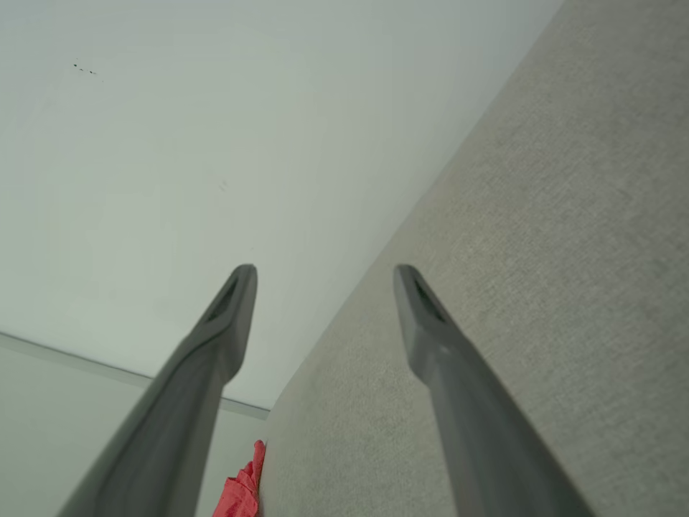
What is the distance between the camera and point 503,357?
0.695ft

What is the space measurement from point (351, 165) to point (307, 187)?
85 mm

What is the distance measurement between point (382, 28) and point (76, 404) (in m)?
1.084

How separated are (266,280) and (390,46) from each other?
18.79 inches

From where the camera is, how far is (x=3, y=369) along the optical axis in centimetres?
82.7

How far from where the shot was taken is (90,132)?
1.824ft

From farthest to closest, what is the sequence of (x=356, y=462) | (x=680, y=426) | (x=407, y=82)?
(x=407, y=82)
(x=356, y=462)
(x=680, y=426)

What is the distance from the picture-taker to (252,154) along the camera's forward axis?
0.572 metres

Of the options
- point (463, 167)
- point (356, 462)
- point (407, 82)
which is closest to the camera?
point (356, 462)

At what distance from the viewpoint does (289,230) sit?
2.145 feet

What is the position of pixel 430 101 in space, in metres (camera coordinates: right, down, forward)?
(0.127, -0.231, 0.520)

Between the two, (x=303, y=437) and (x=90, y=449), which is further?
(x=90, y=449)

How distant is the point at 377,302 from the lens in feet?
1.317

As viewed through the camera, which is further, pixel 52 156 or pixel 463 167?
pixel 52 156

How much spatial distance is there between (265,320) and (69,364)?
23.92 inches

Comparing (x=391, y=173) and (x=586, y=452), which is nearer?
(x=586, y=452)

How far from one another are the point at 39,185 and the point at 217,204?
0.350m

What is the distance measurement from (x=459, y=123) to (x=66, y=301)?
0.929 metres

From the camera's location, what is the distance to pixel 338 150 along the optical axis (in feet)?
1.850

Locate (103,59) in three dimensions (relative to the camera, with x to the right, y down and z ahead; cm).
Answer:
(-36.4, -30.2, 49.2)

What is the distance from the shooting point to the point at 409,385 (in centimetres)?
28.3

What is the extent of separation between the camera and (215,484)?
2.737 feet

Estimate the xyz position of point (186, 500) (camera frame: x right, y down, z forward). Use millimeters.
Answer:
(-28, 43, 59)
